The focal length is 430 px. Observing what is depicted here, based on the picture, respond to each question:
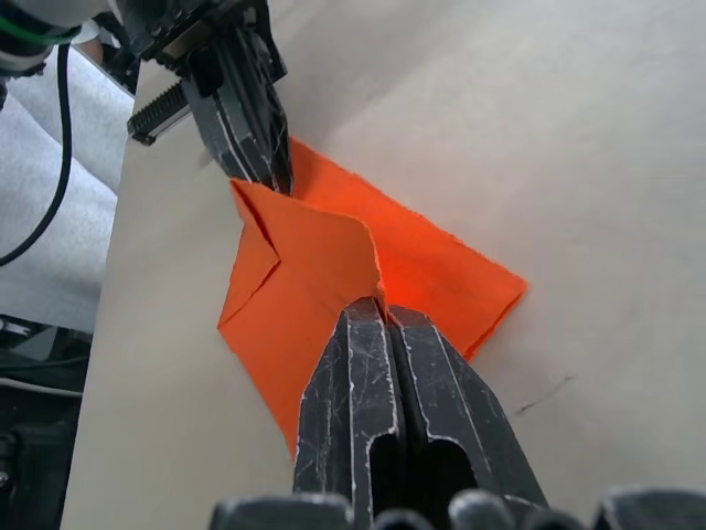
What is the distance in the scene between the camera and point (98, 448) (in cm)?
16.7

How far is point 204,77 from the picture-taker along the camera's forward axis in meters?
0.16

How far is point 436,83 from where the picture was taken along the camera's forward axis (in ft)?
0.47

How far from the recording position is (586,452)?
0.08 metres

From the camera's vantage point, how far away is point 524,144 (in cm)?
11.5

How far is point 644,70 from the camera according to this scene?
104 mm

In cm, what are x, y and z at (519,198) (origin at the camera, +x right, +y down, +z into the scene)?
(4.2, -1.6, 11.0)

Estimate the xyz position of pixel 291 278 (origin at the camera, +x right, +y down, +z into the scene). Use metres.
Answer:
(-0.020, 0.005, 0.140)

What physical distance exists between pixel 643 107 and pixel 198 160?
0.617 ft

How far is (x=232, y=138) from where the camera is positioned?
0.513 ft

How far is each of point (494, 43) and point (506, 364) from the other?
10.1 centimetres

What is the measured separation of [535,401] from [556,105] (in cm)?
7.7

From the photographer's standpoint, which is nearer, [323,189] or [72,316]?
[323,189]

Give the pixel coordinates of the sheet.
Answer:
(321, 266)

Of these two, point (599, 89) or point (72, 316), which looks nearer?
point (599, 89)

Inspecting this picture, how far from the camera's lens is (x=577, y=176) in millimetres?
103

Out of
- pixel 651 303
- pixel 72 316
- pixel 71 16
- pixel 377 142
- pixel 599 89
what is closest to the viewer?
pixel 651 303

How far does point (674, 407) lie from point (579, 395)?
1.5cm
